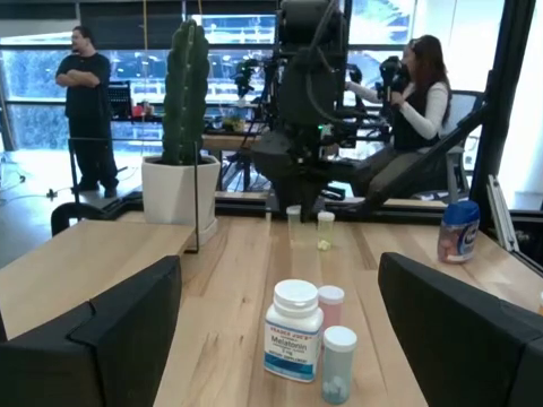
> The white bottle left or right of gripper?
right
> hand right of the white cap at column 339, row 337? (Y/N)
N
